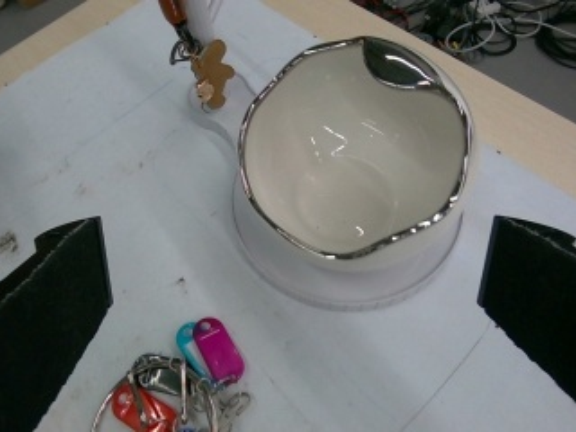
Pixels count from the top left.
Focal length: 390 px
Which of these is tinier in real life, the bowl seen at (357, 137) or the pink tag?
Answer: the pink tag
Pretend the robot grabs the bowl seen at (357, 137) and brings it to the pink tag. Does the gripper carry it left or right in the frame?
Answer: left
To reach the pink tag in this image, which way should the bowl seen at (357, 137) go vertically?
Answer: down
